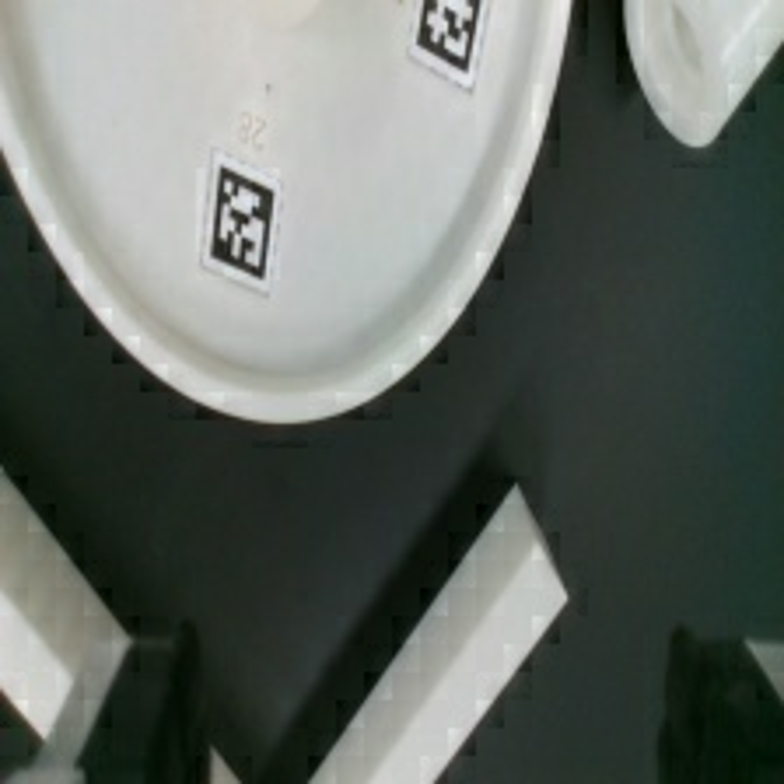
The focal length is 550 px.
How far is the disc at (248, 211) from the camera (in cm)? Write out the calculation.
True span: about 16.9 cm
Edges: (33, 211), (512, 211)
Span in the image = 512 - 33 = 479 px
Distance from the camera = focal length * true span / span in the image = 550 * 16.9 / 479 = 19.4 cm
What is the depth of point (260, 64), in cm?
19.8
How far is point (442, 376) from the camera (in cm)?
23.2
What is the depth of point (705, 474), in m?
0.253
